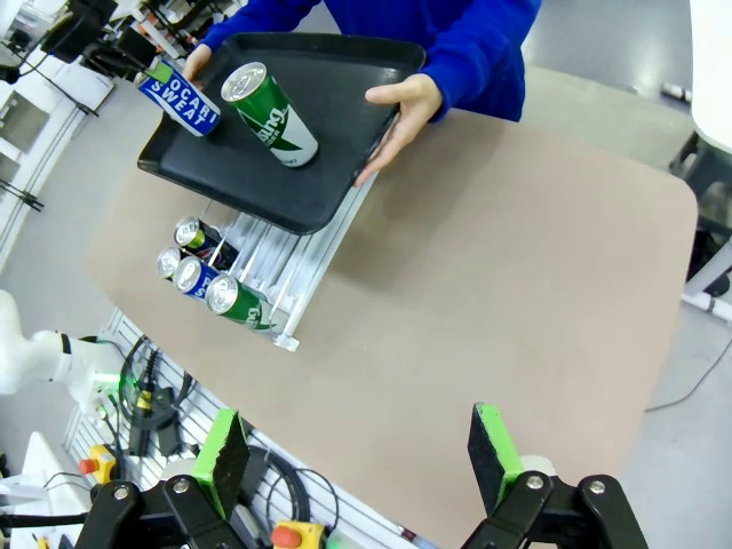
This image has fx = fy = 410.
In this image, which is closer: the spot at pixel (685, 458) or the spot at pixel (251, 491)?
spot at pixel (251, 491)
How much is the distance from the spot at pixel (311, 318) to the spot at pixel (439, 402)? Use cm.
22.4
Can you estimate how far the spot at pixel (66, 95) is from the spot at pixel (172, 413)? Use cm.
363.6
what is distance of the spot at pixel (172, 413) to the camera
Use cm.
79.3
For this photo, is the spot at pixel (311, 318) or the spot at pixel (641, 110) closer to the camera?
spot at pixel (311, 318)
